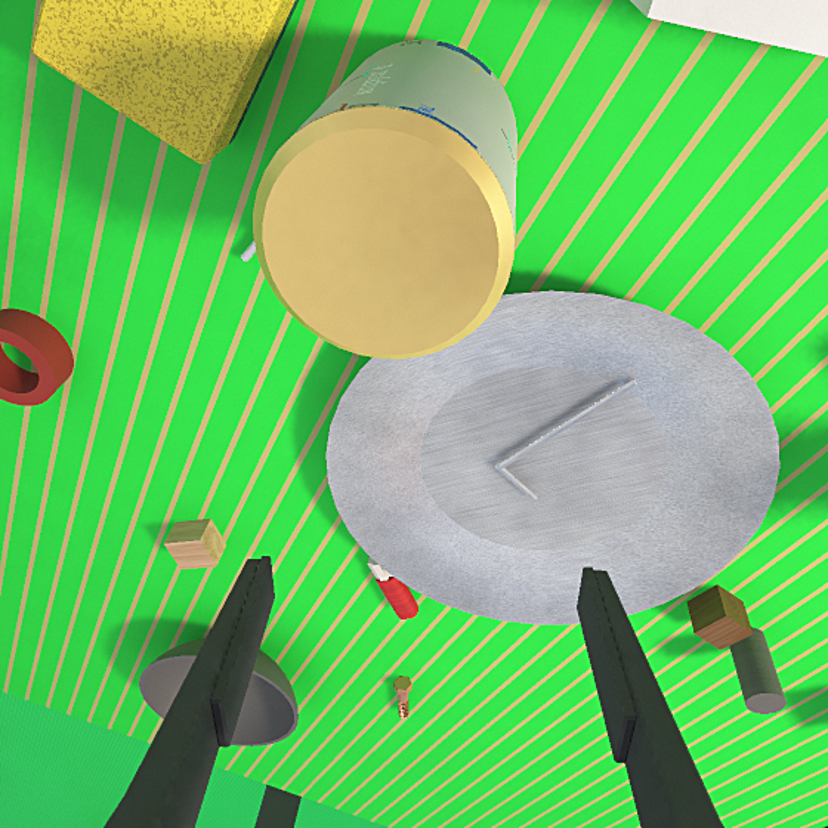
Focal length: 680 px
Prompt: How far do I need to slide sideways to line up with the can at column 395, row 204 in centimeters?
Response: 1.0 centimeters to the left

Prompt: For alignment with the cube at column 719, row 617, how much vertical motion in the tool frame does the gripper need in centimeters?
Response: 18.1 centimeters down

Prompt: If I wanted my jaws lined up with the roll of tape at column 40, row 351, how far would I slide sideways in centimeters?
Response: 19.7 centimeters to the left

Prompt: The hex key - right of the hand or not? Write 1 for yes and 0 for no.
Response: 1

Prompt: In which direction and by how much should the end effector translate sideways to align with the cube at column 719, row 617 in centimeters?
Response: 16.7 centimeters to the right

